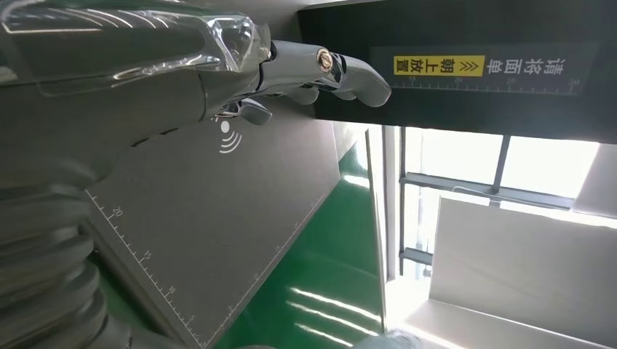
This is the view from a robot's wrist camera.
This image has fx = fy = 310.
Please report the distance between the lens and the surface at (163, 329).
about 29.6 centimeters
